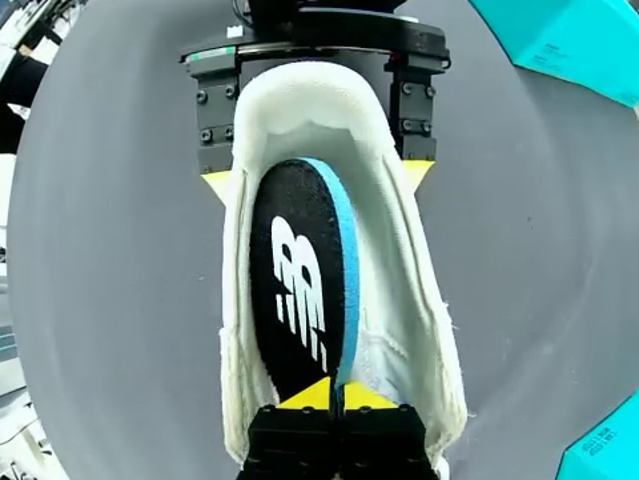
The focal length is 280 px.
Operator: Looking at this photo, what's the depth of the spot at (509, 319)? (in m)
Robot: 0.166
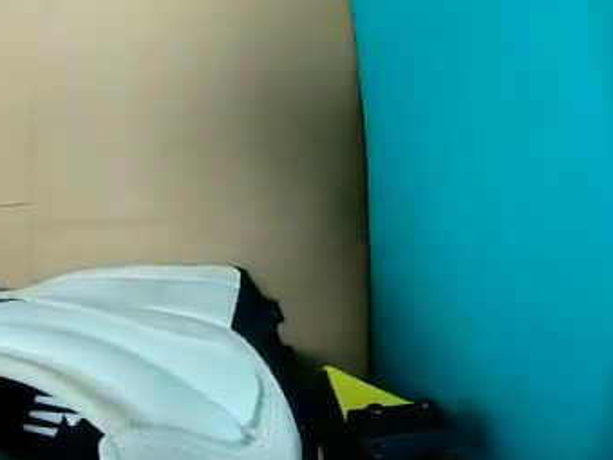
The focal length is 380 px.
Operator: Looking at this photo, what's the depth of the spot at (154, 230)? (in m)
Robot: 0.140
